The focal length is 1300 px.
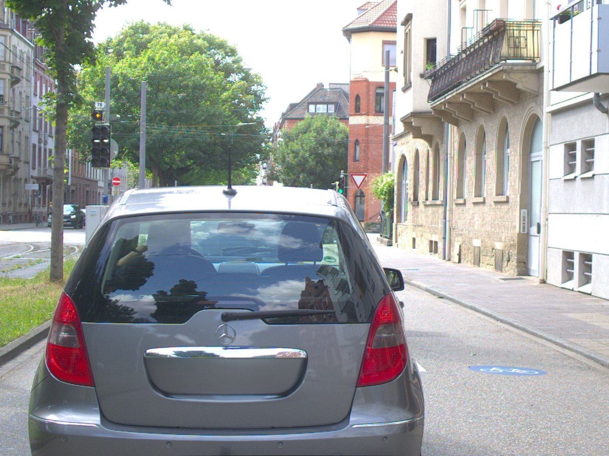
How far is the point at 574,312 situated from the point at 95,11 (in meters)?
9.26

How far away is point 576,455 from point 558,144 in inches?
745

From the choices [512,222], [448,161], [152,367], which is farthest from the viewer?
[448,161]

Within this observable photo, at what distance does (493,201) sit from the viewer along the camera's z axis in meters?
34.0

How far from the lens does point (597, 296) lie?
2315cm

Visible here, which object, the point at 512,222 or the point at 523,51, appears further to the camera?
the point at 512,222

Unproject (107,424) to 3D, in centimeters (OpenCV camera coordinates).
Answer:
(-84, 83, 553)

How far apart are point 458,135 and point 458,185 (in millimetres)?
1553

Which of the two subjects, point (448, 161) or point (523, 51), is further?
point (448, 161)

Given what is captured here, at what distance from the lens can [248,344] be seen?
5.46 metres

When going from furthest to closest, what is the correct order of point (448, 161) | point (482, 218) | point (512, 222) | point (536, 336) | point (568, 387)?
1. point (448, 161)
2. point (482, 218)
3. point (512, 222)
4. point (536, 336)
5. point (568, 387)

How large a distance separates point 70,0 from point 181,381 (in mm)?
15617

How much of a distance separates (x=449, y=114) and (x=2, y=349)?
26984mm

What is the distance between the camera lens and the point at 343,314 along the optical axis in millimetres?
5535

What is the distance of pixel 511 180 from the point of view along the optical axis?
3233cm

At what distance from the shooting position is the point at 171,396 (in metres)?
5.37

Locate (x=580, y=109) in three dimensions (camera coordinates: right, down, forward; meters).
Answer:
(5.29, -2.26, 25.07)

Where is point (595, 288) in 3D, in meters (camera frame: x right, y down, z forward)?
(5.32, 1.11, 23.94)

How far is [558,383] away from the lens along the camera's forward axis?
11.9 meters

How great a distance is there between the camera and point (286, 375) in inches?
216

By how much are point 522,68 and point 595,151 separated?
4.03m

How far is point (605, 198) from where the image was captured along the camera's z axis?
76.1 ft

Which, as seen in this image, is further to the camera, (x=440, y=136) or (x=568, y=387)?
(x=440, y=136)
